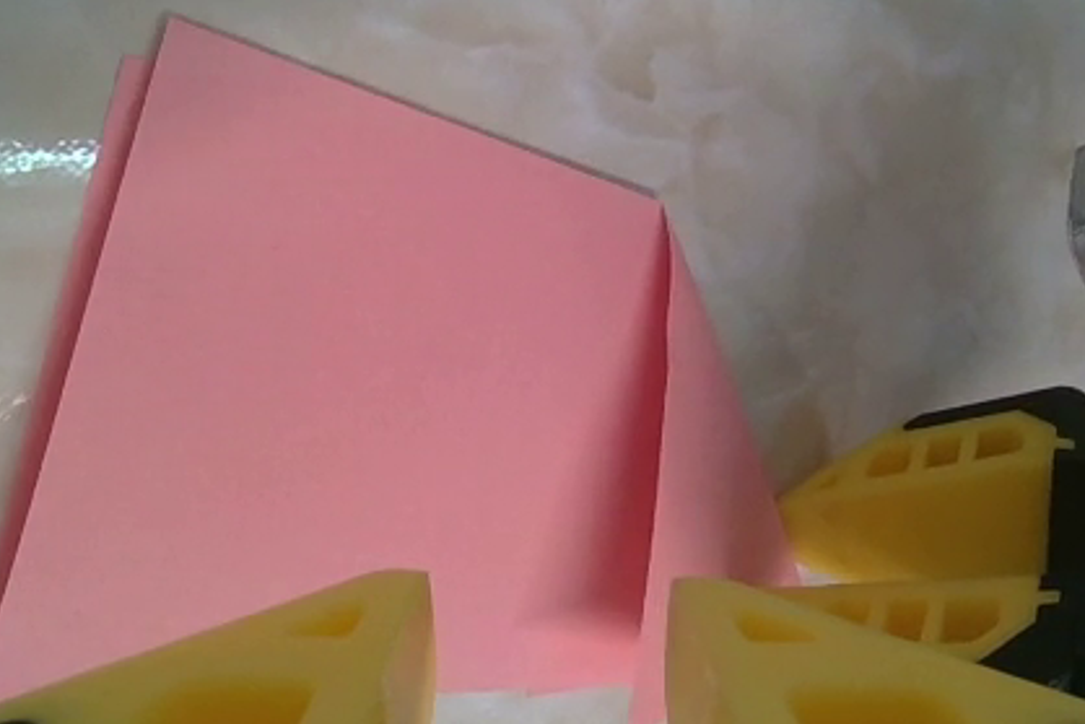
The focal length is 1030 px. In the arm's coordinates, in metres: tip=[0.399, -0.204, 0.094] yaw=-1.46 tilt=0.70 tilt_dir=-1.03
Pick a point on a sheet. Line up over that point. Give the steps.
Sheet: pixel (354, 372)
Spot straight below the gripper: (236, 401)
Error right in the image ≈ 0.019 m
Error up in the image ≈ 0.002 m
Image right, in the arm's axes = (cos(yaw), sin(yaw)) = (cos(-1.46), sin(-1.46)) = (0.111, -0.994)
Image up, in the arm's axes = (-sin(yaw), cos(yaw)) = (0.994, 0.111)
Move = error right · image right + error up · image up = 0.019 · (0.111, -0.994) + 0.002 · (0.994, 0.111) = (0.004, -0.019) m
Goal = tip + move = (0.399, -0.204) + (0.004, -0.019) = (0.403, -0.223) m
Distance to move = √(0.004² + (-0.019)²) = 0.019 m
Lined up already (within 0.02 m)? 0.019 < 0.02, so yes
